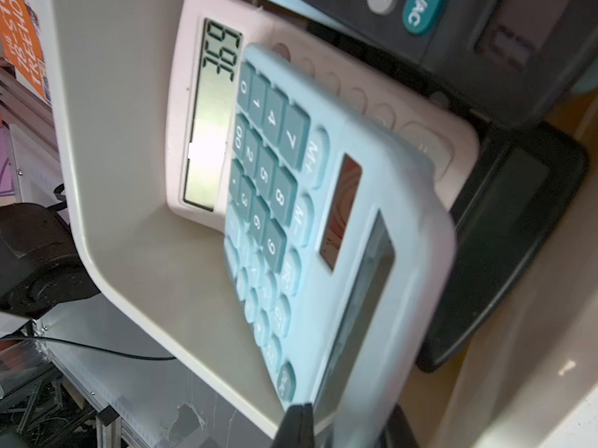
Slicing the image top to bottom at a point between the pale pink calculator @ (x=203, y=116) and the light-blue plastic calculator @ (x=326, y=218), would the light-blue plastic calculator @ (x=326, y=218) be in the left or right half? right
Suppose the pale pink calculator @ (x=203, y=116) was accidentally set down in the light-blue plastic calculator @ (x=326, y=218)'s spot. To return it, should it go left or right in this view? left
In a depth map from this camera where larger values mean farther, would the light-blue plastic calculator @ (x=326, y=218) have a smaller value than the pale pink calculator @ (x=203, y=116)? yes
